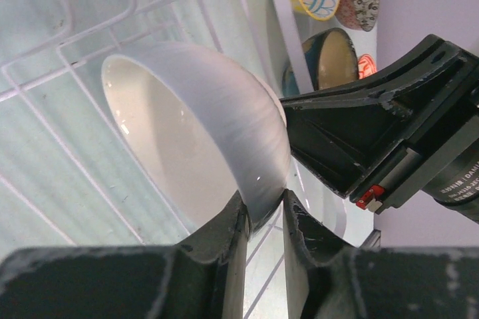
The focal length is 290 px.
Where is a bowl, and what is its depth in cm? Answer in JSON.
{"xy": [167, 73], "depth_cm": 10.7}
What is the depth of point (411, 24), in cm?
63.7
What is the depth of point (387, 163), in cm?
15.9
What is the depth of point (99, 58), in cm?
19.2
